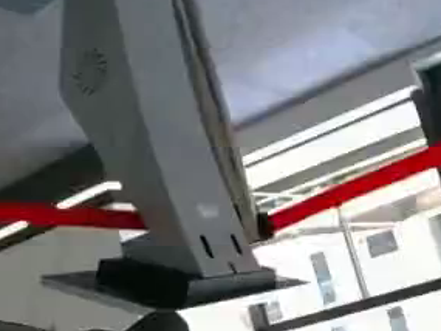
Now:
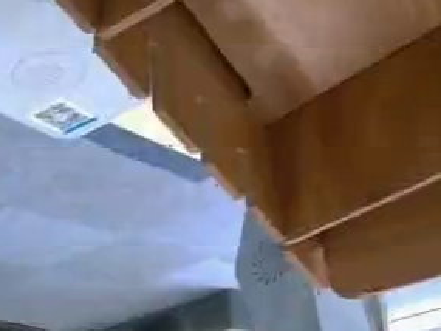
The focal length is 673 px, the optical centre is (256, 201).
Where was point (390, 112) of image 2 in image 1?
out of view
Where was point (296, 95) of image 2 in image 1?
out of view
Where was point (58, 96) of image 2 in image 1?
out of view
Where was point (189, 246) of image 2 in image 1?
[41, 96]
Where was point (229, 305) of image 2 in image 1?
[101, 159]
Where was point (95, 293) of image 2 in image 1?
out of view
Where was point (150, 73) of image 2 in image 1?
out of view
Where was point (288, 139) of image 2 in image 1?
out of view
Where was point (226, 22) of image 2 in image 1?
out of view
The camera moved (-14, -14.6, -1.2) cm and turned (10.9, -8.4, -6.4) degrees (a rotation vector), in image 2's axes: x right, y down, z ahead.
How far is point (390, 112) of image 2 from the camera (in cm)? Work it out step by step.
In image 1: out of view, so can't triangulate
Depth by eye ≈ 23.1 cm
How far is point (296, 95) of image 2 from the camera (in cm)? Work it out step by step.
In image 1: out of view, so can't triangulate
Depth by eye ≈ 25.5 cm
